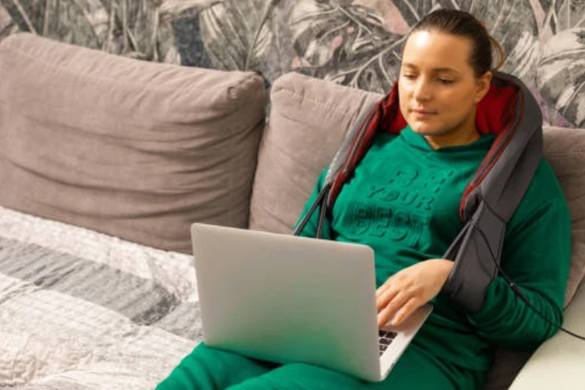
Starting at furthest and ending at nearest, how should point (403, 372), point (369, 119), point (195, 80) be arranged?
point (195, 80) > point (369, 119) > point (403, 372)

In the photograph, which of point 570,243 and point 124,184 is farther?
point 124,184

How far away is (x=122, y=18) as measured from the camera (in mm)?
2614

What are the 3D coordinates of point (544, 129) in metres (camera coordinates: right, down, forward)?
(0.50, -0.13, 1.90)

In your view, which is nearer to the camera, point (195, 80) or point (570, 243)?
point (570, 243)

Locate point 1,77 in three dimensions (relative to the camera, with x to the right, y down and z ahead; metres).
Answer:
(-0.78, -0.32, 2.57)

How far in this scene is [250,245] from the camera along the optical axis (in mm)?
1456

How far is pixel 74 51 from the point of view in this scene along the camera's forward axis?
2.52 meters

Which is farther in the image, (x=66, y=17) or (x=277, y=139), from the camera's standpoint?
(x=66, y=17)

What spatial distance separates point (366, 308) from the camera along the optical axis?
142 centimetres

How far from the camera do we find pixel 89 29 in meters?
2.68

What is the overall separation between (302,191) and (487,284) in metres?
0.62

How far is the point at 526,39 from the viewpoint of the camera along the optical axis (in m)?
2.04

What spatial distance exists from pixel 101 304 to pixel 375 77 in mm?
817

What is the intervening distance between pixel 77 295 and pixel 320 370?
0.78 metres

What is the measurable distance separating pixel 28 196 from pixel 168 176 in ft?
1.52

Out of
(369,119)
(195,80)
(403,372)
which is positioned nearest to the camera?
(403,372)

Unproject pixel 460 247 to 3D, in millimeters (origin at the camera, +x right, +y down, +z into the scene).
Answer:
(290, 90, 1660)

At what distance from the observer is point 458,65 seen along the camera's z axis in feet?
5.63

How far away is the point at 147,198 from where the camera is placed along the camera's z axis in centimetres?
235

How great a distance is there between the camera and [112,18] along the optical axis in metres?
2.63

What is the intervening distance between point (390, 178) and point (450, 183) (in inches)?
5.1

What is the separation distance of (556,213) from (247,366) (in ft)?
2.03
